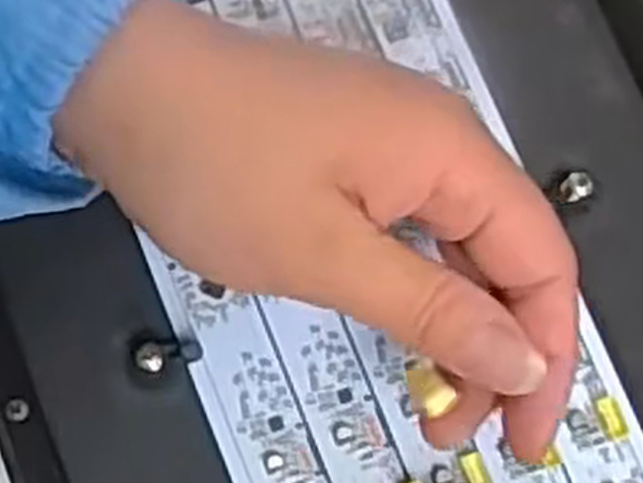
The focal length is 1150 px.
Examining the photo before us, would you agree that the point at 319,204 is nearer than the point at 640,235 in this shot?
Yes

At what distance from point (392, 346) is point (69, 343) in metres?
0.098

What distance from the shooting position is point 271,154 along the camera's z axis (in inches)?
9.82

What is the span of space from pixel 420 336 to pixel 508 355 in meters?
0.020

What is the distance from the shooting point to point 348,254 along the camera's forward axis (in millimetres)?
259

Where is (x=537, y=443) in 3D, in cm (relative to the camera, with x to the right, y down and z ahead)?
(5.1, 4.8, 27.4)

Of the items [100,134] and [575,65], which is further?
[575,65]

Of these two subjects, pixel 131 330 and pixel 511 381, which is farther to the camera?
pixel 131 330

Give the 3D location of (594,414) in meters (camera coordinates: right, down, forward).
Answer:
(0.082, 0.052, 0.347)

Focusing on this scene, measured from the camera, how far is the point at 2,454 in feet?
1.100

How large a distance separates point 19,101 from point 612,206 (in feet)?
0.639

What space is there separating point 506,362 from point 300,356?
98 millimetres

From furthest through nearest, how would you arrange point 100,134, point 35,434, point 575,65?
1. point 575,65
2. point 35,434
3. point 100,134

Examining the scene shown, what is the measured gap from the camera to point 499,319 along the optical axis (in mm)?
265

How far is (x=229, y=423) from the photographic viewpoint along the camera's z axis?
0.344m

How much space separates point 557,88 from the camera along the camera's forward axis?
0.370m

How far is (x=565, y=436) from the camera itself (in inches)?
13.61

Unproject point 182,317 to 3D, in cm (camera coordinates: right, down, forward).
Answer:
(-4.3, 2.3, 34.8)

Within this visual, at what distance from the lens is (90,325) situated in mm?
348

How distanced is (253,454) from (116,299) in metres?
0.063

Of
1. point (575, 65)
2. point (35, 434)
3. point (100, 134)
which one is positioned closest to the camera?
point (100, 134)

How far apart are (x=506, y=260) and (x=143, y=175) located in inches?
3.41

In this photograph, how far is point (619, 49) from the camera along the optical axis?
0.374 metres
